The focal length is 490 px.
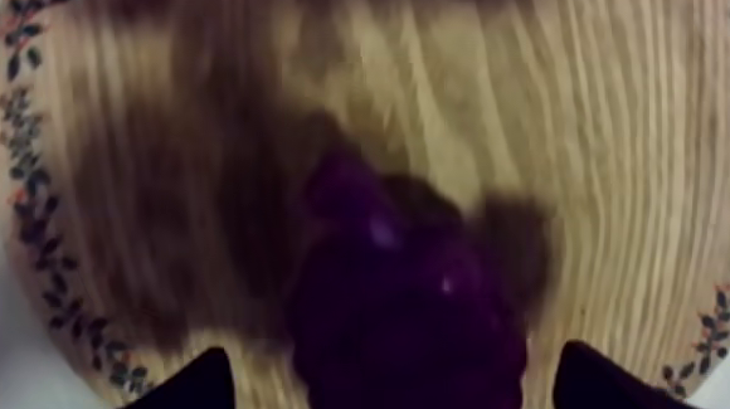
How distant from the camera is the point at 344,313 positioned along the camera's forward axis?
136 millimetres

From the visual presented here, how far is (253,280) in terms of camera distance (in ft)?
0.585

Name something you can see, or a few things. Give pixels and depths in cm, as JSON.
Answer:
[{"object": "grapes", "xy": [404, 336], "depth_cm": 13.3}, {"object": "board", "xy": [617, 165], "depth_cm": 16.0}]

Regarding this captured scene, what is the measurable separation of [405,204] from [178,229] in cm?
8.4

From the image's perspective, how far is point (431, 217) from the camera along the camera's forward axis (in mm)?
168

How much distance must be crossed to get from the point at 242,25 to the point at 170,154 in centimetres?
5.2

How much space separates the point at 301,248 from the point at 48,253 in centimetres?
10.9

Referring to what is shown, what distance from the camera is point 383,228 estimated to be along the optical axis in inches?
5.19

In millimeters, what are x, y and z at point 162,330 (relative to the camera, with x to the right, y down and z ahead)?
(-84, 51, 184)

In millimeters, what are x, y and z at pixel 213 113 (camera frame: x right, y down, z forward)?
(-52, -31, 159)

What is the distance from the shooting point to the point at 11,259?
6.71 inches

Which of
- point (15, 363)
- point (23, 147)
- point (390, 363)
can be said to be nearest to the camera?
point (390, 363)

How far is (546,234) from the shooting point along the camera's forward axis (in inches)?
6.65

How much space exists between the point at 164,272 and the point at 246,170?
54 mm

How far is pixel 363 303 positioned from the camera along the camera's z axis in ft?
0.437

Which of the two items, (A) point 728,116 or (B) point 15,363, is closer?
(A) point 728,116

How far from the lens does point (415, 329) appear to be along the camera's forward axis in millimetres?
132

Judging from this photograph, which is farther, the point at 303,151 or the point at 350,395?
the point at 303,151
